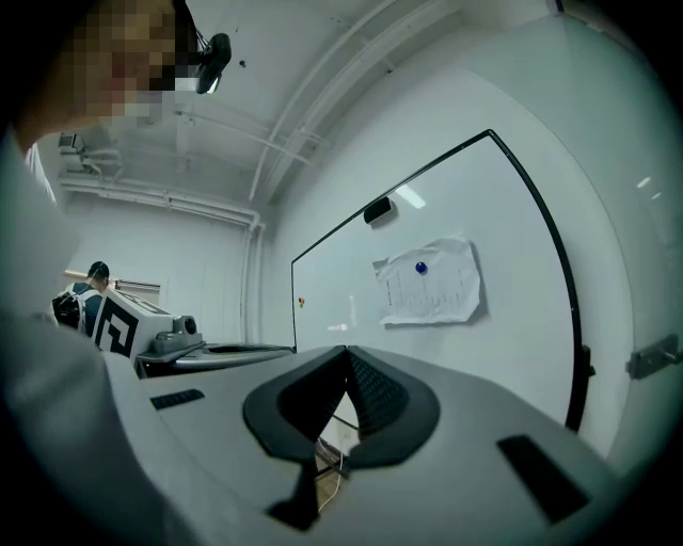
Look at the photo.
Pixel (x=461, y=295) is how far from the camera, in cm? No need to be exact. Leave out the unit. 33
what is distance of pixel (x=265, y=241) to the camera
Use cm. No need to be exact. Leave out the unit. 232
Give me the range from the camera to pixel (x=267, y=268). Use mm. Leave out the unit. 2228
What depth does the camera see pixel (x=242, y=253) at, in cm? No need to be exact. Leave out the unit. 209
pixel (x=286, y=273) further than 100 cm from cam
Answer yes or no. yes
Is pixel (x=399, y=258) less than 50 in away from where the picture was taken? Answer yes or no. yes
